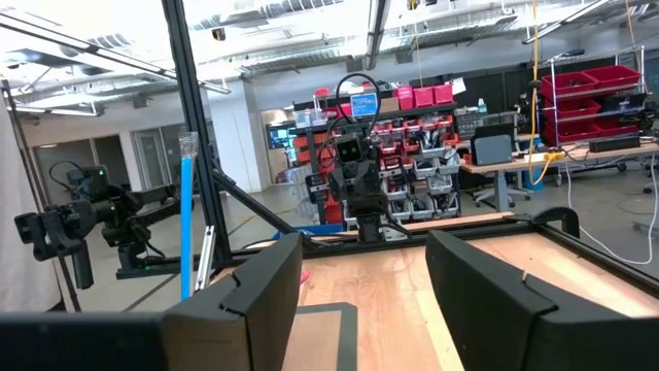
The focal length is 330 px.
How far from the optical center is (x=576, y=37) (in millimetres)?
4619

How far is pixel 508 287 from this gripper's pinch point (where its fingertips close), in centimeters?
4.9

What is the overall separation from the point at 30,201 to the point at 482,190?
426.6cm

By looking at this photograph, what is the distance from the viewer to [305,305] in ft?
1.849

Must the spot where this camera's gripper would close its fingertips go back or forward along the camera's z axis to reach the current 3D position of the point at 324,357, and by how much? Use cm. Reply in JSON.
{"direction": "forward", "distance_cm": 31.5}

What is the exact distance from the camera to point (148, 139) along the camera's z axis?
5.007 metres

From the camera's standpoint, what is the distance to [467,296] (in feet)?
0.262

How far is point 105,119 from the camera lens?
489.8 cm

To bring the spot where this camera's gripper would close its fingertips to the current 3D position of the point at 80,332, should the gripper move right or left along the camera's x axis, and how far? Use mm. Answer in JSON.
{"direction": "left", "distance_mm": 37}

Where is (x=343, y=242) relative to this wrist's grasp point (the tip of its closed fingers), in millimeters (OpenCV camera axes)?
(21, 115, 705)

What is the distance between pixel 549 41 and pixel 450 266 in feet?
19.361

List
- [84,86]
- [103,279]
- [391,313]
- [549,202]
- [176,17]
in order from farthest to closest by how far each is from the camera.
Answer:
[84,86], [549,202], [103,279], [176,17], [391,313]

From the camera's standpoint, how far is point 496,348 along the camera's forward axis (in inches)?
2.72

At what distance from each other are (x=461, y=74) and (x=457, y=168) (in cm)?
306.2

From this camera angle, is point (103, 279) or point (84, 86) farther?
point (84, 86)

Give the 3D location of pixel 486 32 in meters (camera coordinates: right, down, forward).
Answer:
(2.243, -2.228, 4.761)

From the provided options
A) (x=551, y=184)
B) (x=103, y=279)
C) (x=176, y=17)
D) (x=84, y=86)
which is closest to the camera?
(x=176, y=17)

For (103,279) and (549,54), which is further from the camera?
(549,54)

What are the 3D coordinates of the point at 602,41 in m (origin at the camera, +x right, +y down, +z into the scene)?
(3.745, -2.005, 4.548)

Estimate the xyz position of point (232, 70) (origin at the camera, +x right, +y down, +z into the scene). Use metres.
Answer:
(-1.473, -1.758, 5.000)

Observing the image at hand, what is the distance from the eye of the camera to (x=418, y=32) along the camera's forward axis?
460.8 cm

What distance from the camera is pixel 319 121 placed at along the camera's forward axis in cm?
279.6

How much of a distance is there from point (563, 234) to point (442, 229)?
0.241 meters

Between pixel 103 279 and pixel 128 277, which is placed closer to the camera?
pixel 128 277

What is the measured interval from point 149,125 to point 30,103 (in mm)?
1447

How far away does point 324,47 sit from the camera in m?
4.703

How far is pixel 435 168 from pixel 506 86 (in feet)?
10.013
